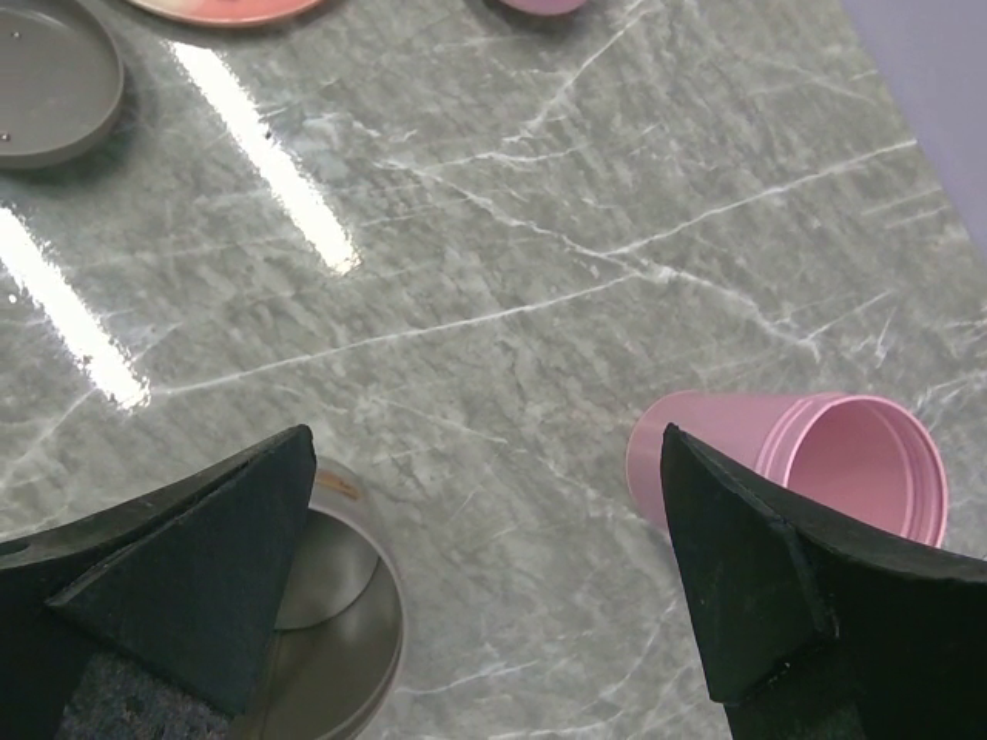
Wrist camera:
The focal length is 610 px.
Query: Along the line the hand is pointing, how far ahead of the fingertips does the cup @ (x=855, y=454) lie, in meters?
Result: roughly 0.110 m
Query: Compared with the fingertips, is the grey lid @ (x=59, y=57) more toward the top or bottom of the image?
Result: top
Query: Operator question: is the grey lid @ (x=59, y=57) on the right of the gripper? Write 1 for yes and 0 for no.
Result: 0
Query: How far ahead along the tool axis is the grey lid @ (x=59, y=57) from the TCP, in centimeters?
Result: roughly 26.7 cm
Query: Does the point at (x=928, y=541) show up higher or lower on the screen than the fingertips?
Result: lower
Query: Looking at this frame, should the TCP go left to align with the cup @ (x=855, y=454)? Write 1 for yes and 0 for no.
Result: 0
